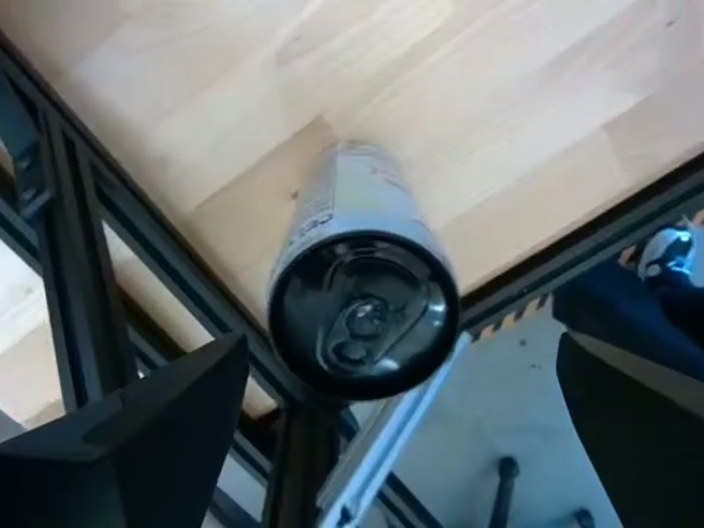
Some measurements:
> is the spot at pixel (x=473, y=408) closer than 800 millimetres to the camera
No
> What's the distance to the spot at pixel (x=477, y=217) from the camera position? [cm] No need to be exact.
29 centimetres
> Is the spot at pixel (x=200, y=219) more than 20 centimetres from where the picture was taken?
Yes
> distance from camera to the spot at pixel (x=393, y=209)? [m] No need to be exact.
0.15 metres
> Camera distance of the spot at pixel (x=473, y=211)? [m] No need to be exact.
0.29 metres
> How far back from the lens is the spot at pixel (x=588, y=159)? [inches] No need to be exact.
11 inches
